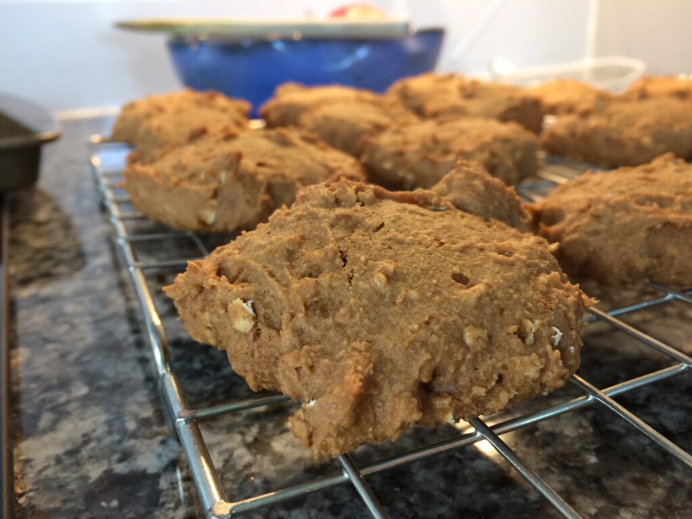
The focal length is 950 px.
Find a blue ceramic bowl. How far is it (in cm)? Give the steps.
Pixel: (301, 61)
Edge pixels: (176, 67), (438, 55)
Size in pixels = sqrt((438 - 176)**2 + (67 - 55)**2) = 262 px
Real size ~ 22.0 cm
Depth = focal length * real size / size in pixels = 950 * 22.0 / 262 = 79.8 cm
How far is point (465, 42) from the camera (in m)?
0.950
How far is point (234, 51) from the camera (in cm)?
77.8
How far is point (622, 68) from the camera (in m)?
0.772
